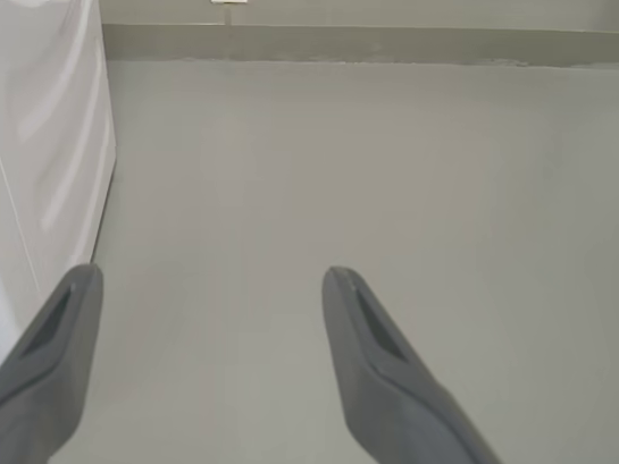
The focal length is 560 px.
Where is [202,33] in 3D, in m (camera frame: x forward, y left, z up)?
(0.951, 0.184, 0.344)

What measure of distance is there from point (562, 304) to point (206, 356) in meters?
0.381

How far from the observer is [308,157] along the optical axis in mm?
807

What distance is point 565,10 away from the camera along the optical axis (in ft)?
3.671

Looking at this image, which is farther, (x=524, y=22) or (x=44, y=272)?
(x=524, y=22)

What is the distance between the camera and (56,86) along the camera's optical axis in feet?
1.463

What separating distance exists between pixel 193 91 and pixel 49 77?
1.575 ft

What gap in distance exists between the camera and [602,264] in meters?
0.714

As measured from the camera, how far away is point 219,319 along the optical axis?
1.923ft

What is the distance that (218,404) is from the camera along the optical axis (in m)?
0.520

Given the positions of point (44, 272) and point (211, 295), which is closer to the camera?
point (44, 272)

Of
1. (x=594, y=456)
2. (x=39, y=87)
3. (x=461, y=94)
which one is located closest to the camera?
(x=39, y=87)

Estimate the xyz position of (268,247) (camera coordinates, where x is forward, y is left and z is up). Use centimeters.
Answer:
(67.0, 5.0, -2.0)

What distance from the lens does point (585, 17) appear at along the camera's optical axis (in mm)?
1108

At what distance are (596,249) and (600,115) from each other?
0.321 metres

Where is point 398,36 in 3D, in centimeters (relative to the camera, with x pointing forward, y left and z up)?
(101.6, -15.0, 34.0)

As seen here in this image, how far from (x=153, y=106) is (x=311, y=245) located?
368 millimetres

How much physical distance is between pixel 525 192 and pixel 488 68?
33.7cm

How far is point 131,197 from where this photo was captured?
27.70 inches

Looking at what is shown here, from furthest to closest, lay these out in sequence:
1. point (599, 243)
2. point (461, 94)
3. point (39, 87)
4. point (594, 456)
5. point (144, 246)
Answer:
point (461, 94), point (599, 243), point (144, 246), point (594, 456), point (39, 87)

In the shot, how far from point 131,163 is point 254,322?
31.1 centimetres

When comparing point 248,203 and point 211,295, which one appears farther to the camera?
point 248,203

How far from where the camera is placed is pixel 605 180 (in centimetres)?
83.4
